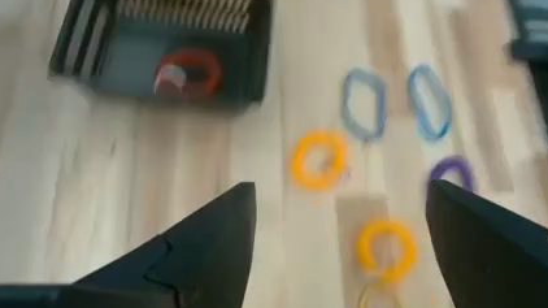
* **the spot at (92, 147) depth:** 34.8 centimeters
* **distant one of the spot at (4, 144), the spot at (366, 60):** the spot at (366, 60)
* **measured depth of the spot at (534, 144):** 40.4 centimeters
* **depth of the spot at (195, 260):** 6.7 centimeters
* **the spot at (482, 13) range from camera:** 45.3 centimeters
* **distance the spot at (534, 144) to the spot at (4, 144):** 47.5 centimeters
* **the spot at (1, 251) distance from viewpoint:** 31.6 centimeters
